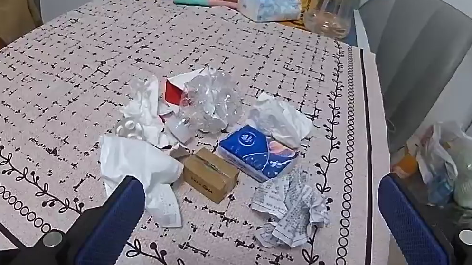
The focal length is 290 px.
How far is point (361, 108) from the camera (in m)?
0.451
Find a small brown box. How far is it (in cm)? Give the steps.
Pixel: (213, 176)
Opposite edges: (197, 190), (220, 157)
Size in pixels = sqrt((220 - 197)^2 + (190 - 157)^2) = 40 px
Actual size ≈ 3.9 cm
Distance = focal length * actual size / size in pixels = 290 * 3.9 / 40 = 28.3 cm
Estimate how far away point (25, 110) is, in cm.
29.1
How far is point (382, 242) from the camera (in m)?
0.256
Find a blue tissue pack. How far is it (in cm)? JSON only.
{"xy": [250, 150], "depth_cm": 30.0}
